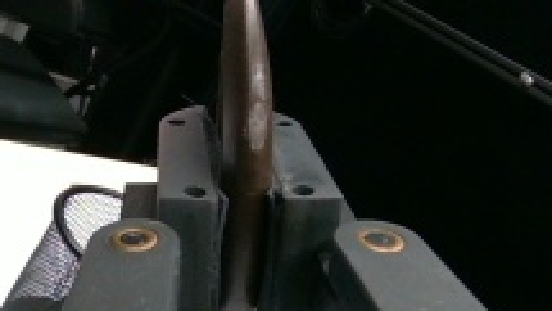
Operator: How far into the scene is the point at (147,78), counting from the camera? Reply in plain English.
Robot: The distance from the camera to the point at (147,78) is 154.5 centimeters.
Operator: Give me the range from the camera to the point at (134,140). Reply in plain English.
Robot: Relative to the camera, the point at (134,140) sits at a depth of 161.8 centimeters.
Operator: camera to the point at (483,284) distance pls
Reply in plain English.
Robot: Looking through the camera, the point at (483,284) is about 122.1 centimeters away.
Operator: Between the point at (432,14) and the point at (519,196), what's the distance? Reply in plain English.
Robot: The straight-line distance between the point at (432,14) and the point at (519,196) is 45.9 centimeters.
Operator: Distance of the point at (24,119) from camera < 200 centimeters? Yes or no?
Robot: Yes
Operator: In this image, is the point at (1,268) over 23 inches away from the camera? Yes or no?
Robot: No
